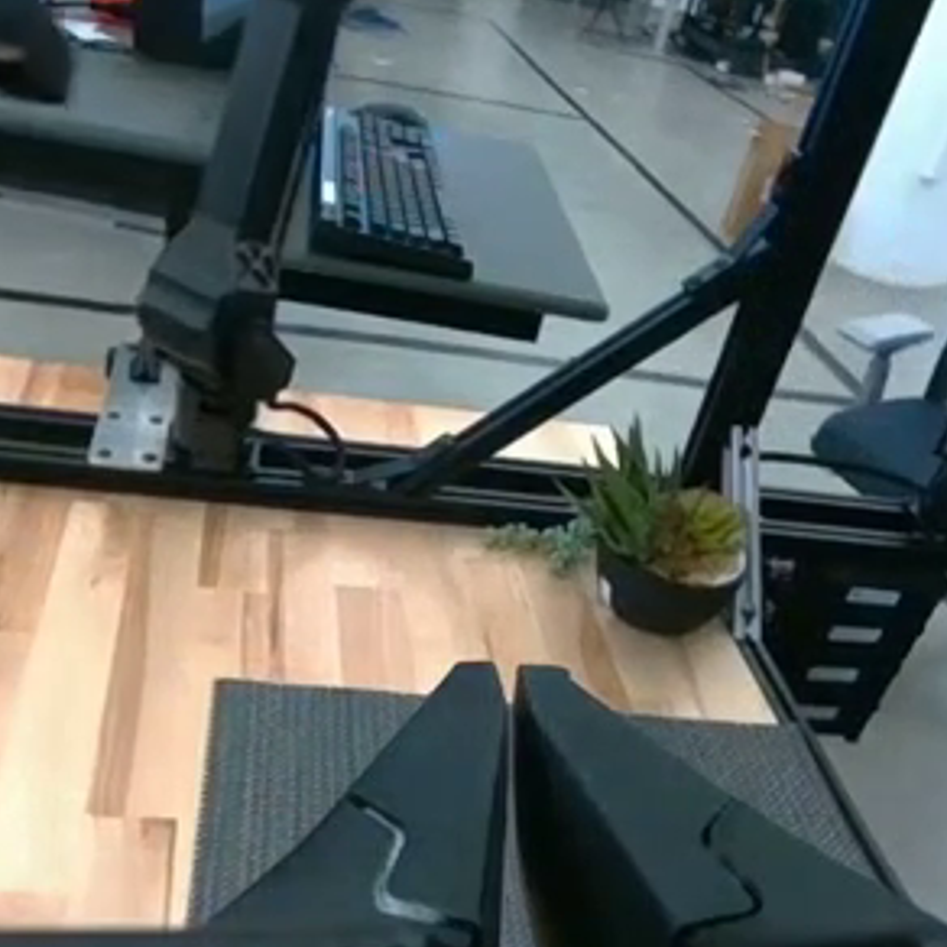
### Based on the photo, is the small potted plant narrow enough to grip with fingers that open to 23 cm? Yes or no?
Yes.

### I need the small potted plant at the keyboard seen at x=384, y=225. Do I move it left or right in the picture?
Left.

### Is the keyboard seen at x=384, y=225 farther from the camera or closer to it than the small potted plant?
Farther.

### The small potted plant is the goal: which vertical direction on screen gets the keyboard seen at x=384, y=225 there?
Down.

